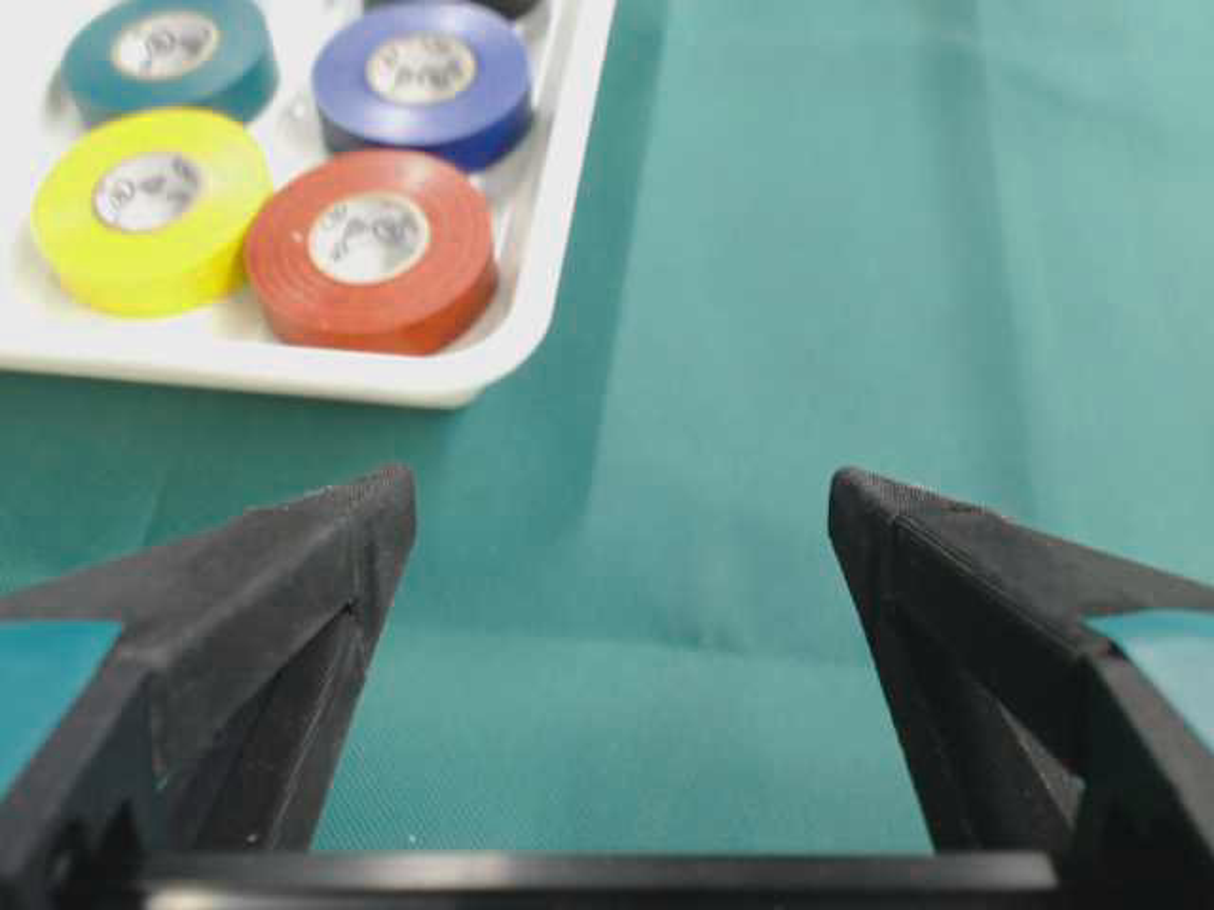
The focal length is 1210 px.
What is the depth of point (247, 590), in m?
0.112
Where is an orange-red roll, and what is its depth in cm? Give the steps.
Pixel: (368, 256)
Edge pixels: (245, 252), (492, 252)
Apparent span = 492 - 245 = 247 px
Real span ≈ 7.5 cm
Distance = focal length × real span / apparent span = 1210 × 7.5 / 247 = 36.7 cm
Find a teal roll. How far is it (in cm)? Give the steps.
Pixel: (148, 52)
Edge pixels: (65, 63), (273, 58)
Apparent span = √((273 - 65)² + (63 - 58)²) = 208 px
Real span ≈ 7.2 cm
Distance = focal length × real span / apparent span = 1210 × 7.2 / 208 = 41.9 cm
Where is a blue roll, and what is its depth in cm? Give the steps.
Pixel: (427, 76)
Edge pixels: (313, 86), (530, 86)
Apparent span = 530 - 313 = 217 px
Real span ≈ 7.3 cm
Distance = focal length × real span / apparent span = 1210 × 7.3 / 217 = 40.7 cm
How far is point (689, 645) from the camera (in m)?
0.306
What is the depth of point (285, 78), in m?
0.438
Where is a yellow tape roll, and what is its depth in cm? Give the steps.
Pixel: (145, 209)
Edge pixels: (40, 248), (271, 179)
Apparent span = √((271 - 40)² + (248 - 179)²) = 241 px
Real span ≈ 7.2 cm
Distance = focal length × real span / apparent span = 1210 × 7.2 / 241 = 36.1 cm
